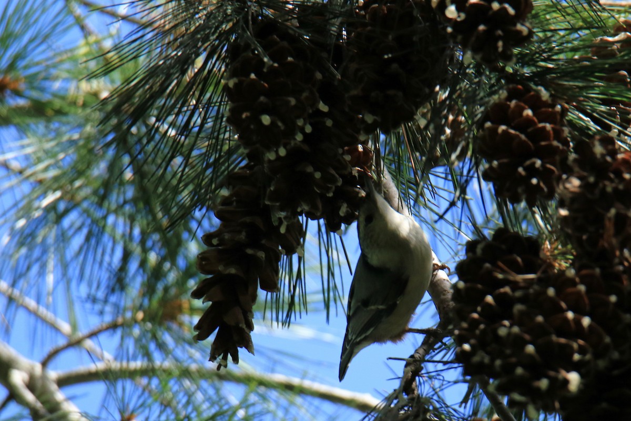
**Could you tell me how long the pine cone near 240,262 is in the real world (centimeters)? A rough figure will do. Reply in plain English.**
The physical length of the pine cone near 240,262 comes to roughly 12 centimetres.

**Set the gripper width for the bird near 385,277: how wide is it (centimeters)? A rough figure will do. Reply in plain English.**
The width of the bird near 385,277 is 6 centimetres.

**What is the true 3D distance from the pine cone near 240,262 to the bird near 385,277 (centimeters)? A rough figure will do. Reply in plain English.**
A straight line from the pine cone near 240,262 to the bird near 385,277 would be 21 centimetres long.

